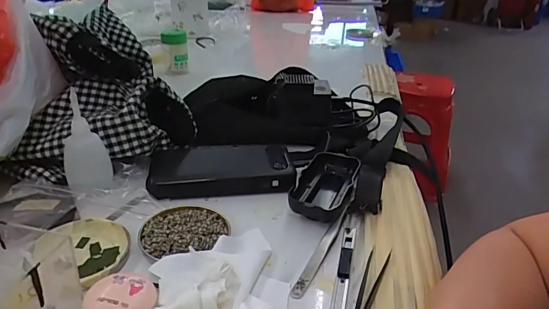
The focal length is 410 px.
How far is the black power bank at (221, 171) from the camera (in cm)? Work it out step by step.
Endpoints: (147, 177), (295, 168)
Real size ≈ 16.9 cm
Apparent size = sqrt((295 - 147)^2 + (177 - 168)^2) = 148 px
Depth = focal length * real size / apparent size = 410 * 16.9 / 148 = 46.8 cm
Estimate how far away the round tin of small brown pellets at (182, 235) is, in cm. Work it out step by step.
Endpoints: (138, 242), (228, 223)
Real size ≈ 8.4 cm
Apparent size = sqrt((228 - 138)^2 + (242 - 223)^2) = 92 px
Depth = focal length * real size / apparent size = 410 * 8.4 / 92 = 37.4 cm
